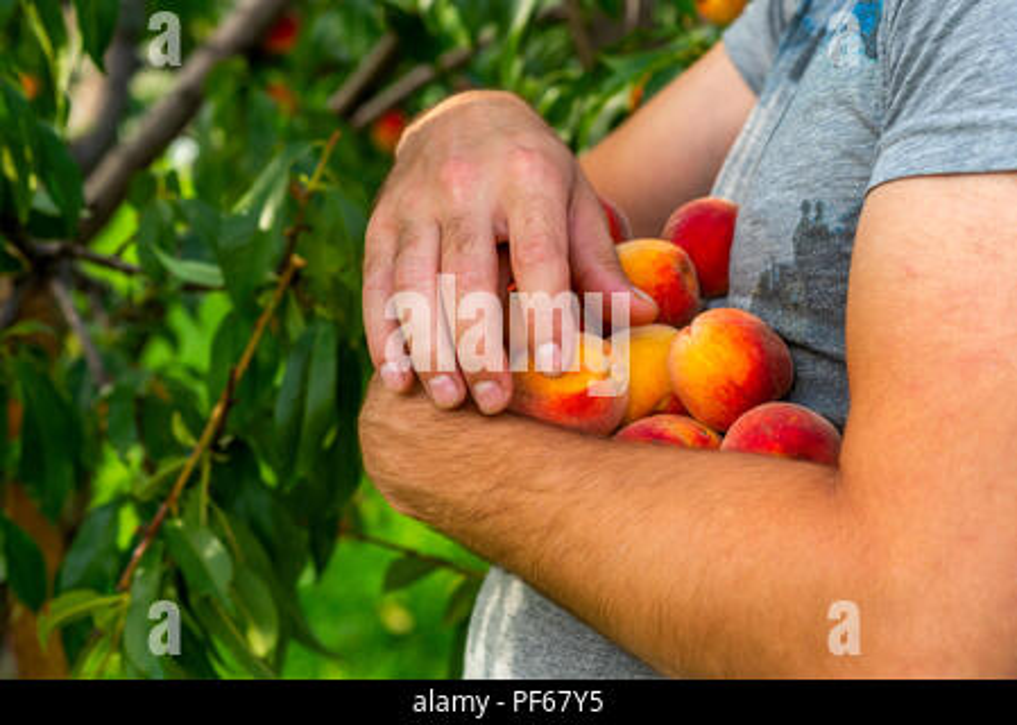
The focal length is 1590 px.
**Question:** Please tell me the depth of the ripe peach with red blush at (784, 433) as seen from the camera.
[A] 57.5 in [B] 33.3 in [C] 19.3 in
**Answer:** B

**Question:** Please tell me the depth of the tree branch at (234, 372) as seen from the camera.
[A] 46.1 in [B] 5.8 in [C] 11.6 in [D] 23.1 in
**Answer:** A

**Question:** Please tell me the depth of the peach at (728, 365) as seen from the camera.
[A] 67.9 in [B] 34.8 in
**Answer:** B

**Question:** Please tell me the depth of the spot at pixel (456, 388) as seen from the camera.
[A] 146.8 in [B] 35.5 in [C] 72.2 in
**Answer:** B

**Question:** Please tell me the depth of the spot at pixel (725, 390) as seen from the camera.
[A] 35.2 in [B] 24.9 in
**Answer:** A

